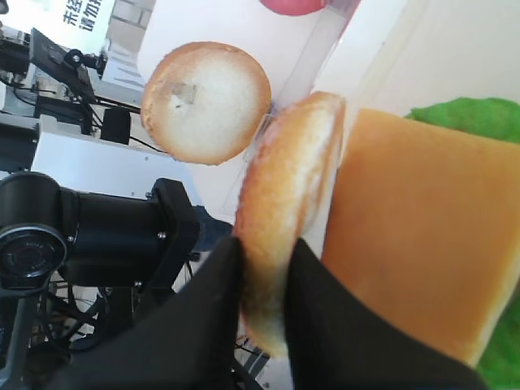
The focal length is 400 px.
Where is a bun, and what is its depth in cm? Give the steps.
Pixel: (206, 99)
Edges: (172, 156), (237, 48)
Size in pixels = sqrt((237 - 172)^2 + (156 - 48)^2) = 126 px
True size ≈ 9.1 cm
Distance = focal length * true size / size in pixels = 400 * 9.1 / 126 = 28.9 cm
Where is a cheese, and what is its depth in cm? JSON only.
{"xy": [423, 240], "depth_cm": 14.1}
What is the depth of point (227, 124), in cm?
30.0
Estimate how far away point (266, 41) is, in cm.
34.5
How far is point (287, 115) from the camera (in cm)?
12.2
